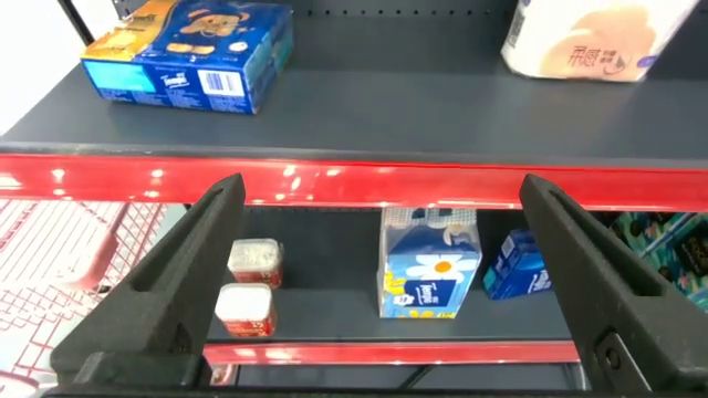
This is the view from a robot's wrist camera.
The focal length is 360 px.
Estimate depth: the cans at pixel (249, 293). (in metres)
approx. 0.597 m
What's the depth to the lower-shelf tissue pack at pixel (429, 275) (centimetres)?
approx. 54.2 cm
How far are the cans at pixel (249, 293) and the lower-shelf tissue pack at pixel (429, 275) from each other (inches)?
approx. 11.5 in
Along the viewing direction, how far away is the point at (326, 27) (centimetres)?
approx. 49.2 cm
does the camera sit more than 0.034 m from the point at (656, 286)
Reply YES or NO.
YES
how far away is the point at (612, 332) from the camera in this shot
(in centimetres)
approx. 8.1 cm
